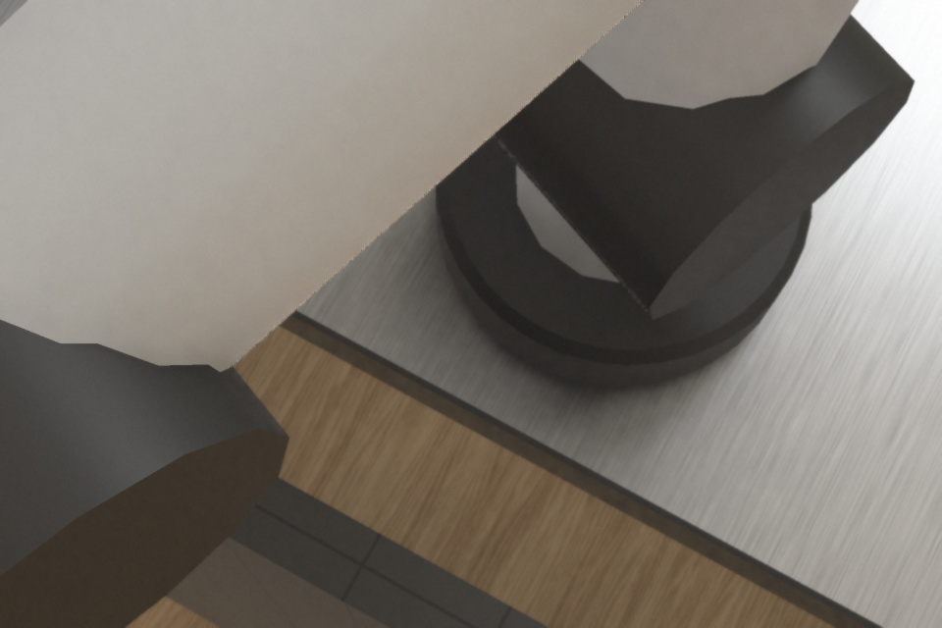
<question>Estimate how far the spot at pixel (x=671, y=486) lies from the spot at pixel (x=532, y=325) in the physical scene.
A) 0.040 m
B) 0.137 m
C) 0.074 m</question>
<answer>C)</answer>
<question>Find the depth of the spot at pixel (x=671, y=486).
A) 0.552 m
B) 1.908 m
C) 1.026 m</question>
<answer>A)</answer>
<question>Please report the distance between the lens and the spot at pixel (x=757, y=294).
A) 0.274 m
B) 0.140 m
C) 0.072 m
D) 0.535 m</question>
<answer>D)</answer>
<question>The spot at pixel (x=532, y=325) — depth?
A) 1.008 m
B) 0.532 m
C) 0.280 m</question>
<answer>B)</answer>
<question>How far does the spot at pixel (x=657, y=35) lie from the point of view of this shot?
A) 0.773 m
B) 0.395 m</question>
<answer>B)</answer>
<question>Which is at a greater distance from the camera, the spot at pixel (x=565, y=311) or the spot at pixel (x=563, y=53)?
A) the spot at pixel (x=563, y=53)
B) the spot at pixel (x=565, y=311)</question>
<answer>B)</answer>
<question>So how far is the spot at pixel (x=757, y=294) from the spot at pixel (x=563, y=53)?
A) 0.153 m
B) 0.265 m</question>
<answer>B)</answer>
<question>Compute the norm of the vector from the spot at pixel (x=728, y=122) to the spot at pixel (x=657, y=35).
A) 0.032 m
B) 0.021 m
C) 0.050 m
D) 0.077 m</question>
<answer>A)</answer>
